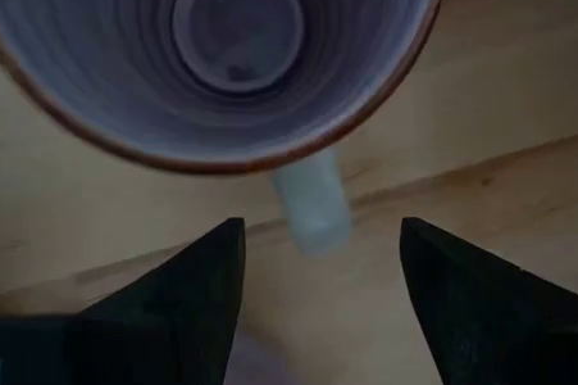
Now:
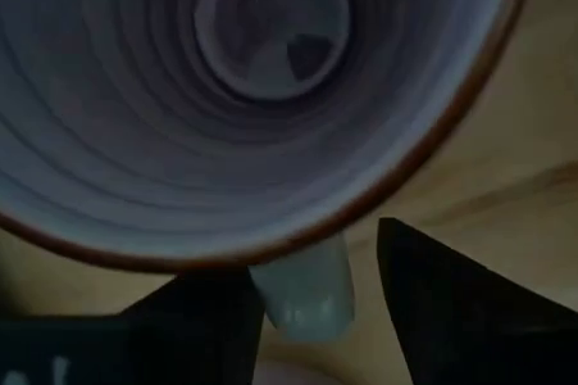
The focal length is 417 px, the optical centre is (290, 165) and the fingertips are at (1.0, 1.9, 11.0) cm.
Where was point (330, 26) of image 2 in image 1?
[285, 40]
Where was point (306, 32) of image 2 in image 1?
[265, 42]
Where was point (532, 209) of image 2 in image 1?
[424, 204]
